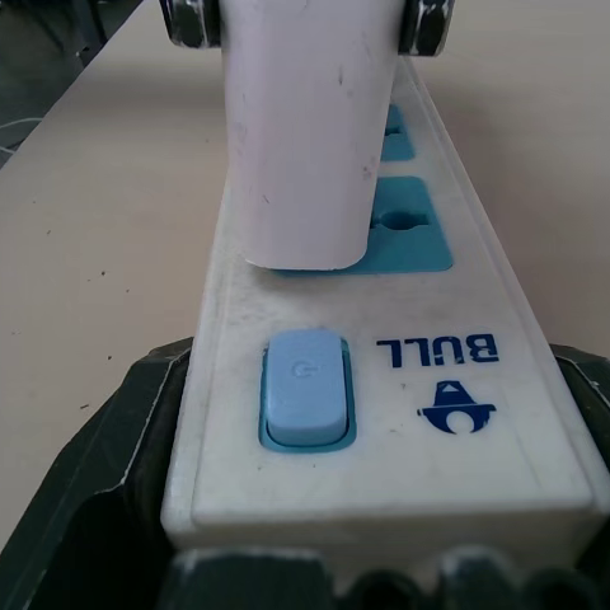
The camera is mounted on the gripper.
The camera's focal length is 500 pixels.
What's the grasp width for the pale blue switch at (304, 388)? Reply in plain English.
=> The pale blue switch at (304, 388): about 1.2 cm.
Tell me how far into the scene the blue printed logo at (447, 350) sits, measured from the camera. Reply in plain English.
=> Somewhere near 7.6 cm.
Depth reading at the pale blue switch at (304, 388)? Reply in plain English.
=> The camera is 6.9 cm from the pale blue switch at (304, 388).
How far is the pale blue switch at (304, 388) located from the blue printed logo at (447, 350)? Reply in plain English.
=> Best guess: 2.3 cm.
